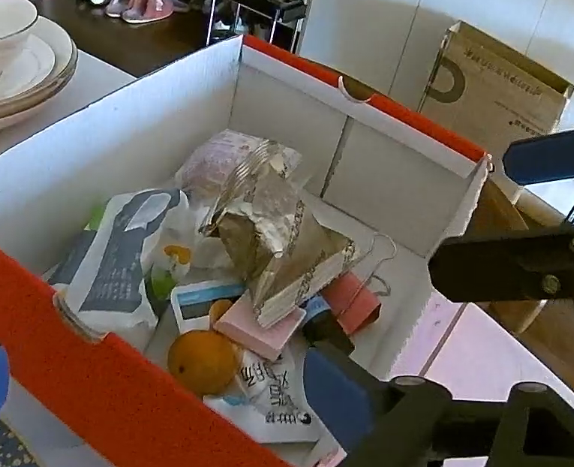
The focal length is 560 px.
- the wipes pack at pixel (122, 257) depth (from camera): 285 millimeters
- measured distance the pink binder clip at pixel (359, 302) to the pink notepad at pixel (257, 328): 78 millimeters
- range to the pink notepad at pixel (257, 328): 327 millimeters
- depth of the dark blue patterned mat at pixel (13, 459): 254 millimeters
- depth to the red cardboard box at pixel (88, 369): 223 millimeters
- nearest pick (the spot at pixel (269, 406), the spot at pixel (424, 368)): the spot at pixel (269, 406)
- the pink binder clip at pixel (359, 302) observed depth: 369 millimeters
